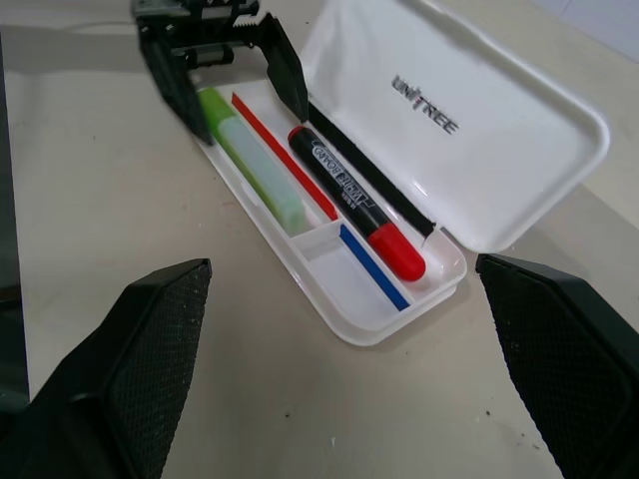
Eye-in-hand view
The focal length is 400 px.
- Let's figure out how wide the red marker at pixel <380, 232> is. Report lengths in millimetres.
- That'd be about 19 mm.
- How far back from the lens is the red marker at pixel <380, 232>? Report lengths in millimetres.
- It's 233 mm away.
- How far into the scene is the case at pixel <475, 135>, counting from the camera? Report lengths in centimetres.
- Roughly 24.6 cm.
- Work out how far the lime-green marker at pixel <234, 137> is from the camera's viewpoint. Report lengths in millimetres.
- Close to 258 mm.
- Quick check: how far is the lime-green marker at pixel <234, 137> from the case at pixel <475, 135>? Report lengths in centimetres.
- Approximately 15.4 cm.
